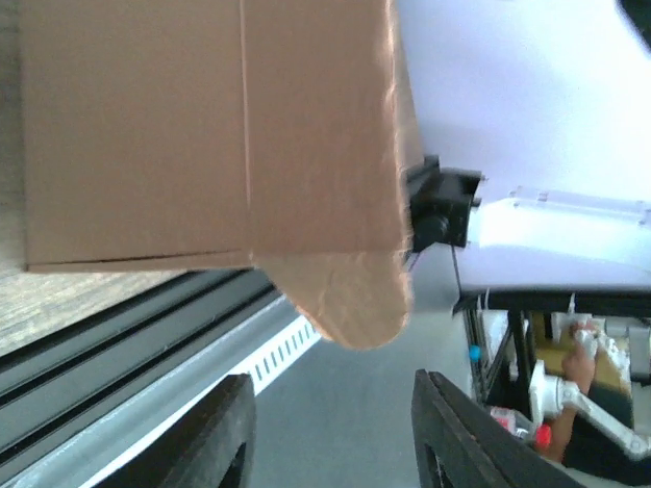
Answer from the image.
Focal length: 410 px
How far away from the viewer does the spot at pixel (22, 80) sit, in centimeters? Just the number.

24

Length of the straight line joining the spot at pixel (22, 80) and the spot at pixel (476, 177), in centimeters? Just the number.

41

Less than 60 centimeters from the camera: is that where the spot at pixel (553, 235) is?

yep

